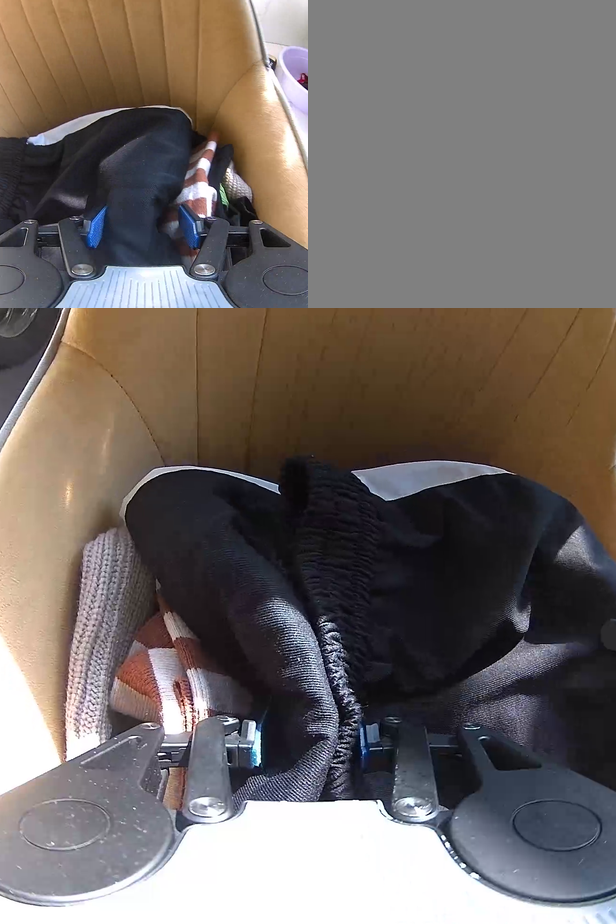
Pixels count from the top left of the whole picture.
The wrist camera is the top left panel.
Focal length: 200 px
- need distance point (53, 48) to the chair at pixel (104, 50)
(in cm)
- Approx. 7.1 cm.
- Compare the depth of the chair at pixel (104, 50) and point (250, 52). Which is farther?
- The chair at pixel (104, 50).
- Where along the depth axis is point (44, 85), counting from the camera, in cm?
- Approx. 26.1 cm.
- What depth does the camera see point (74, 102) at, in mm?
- Approx. 283 mm.
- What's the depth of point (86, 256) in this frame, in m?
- Approx. 0.061 m.
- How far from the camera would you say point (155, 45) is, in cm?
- Approx. 22.2 cm.
